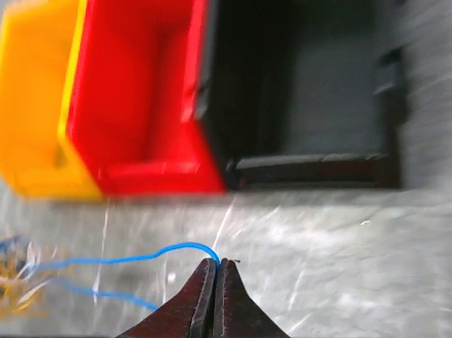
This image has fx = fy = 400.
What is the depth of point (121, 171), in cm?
32.0
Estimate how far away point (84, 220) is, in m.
0.39
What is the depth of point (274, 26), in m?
0.33
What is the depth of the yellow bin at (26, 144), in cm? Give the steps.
True span ≈ 18.3 cm
Edges: (30, 0), (42, 197)
Apparent span = √((42 − 30)² + (197 − 0)²) = 197 px
Depth = focal length × true span / apparent span = 400 × 18.3 / 197 = 37.2 cm
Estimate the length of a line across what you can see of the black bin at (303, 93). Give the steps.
True span ≈ 11.9 cm
Edges: (200, 82), (404, 82)
Apparent span = 404 − 200 = 204 px
